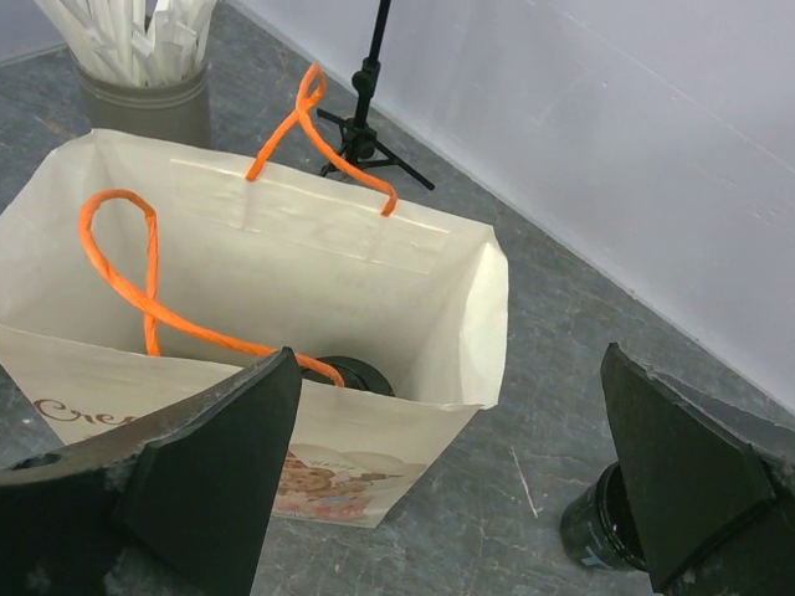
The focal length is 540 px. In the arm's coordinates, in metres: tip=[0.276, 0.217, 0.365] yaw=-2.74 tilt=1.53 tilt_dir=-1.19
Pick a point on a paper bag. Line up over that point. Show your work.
Paper bag: at (306, 273)
Spot straight below the gripper: (317, 577)
Error right in the picture ≈ -0.048 m
Error up in the picture ≈ 0.144 m
Picture right, in the arm's axes = (cos(yaw), sin(yaw)) = (cos(-2.74), sin(-2.74)) = (-0.920, -0.391)
Picture up, in the arm's axes = (-sin(yaw), cos(yaw)) = (0.391, -0.920)
Move = error right · picture right + error up · picture up = -0.048 · (-0.920, -0.391) + 0.144 · (0.391, -0.920) = (0.100, -0.114) m
New position = tip + move = (0.276, 0.217) + (0.100, -0.114) = (0.376, 0.103) m
Distance to move = √(0.100² + (-0.114)²) = 0.152 m
Lined up already (within 0.02 m)? 0.152 ≥ 0.02, so no
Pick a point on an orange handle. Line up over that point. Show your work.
Orange handle: at (157, 313)
Spot straight below the gripper: (317, 577)
Error right in the picture ≈ -0.085 m
Error up in the picture ≈ 0.020 m
Picture right, in the arm's axes = (cos(yaw), sin(yaw)) = (cos(-2.74), sin(-2.74)) = (-0.920, -0.391)
Picture up, in the arm's axes = (-sin(yaw), cos(yaw)) = (0.391, -0.920)
Move = error right · picture right + error up · picture up = -0.085 · (-0.920, -0.391) + 0.020 · (0.391, -0.920) = (0.086, 0.015) m
New position = tip + move = (0.276, 0.217) + (0.086, 0.015) = (0.362, 0.232) m
Distance to move = √(0.086² + 0.015²) = 0.087 m
Lined up already (within 0.02 m)? 0.087 ≥ 0.02, so no
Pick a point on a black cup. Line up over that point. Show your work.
Black cup: at (599, 533)
Spot straight below the gripper: (317, 577)
Error right in the picture ≈ 0.207 m
Error up in the picture ≈ 0.029 m
Picture right, in the arm's axes = (cos(yaw), sin(yaw)) = (cos(-2.74), sin(-2.74)) = (-0.920, -0.391)
Picture up, in the arm's axes = (-sin(yaw), cos(yaw)) = (0.391, -0.920)
Move = error right · picture right + error up · picture up = 0.207 · (-0.920, -0.391) + 0.029 · (0.391, -0.920) = (-0.179, -0.108) m
New position = tip + move = (0.276, 0.217) + (-0.179, -0.108) = (0.097, 0.109) m
Distance to move = √((-0.179)² + (-0.108)²) = 0.209 m
Lined up already (within 0.02 m)? 0.209 ≥ 0.02, so no
